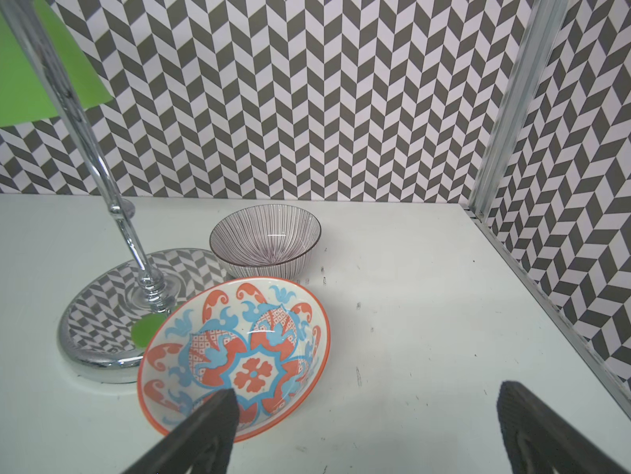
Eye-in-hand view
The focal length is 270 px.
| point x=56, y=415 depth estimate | 21 centimeters |
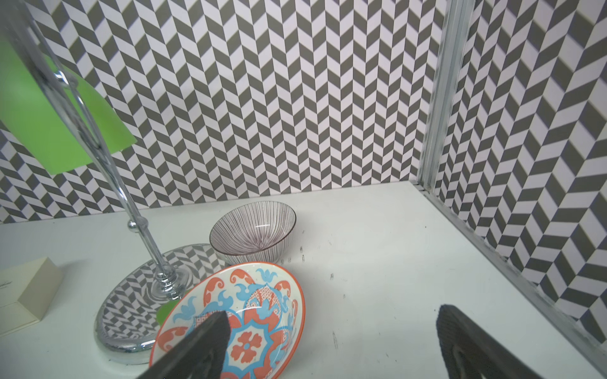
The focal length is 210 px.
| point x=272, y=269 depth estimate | 23 centimeters |
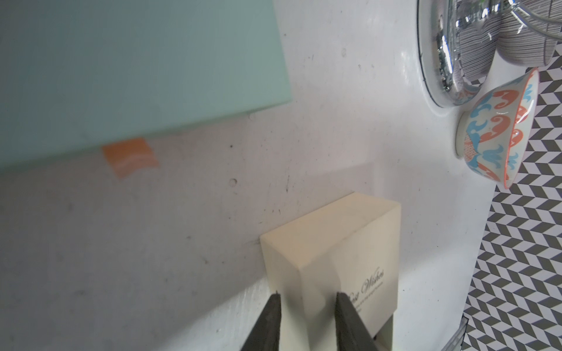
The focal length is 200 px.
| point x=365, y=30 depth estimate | 13 centimeters |
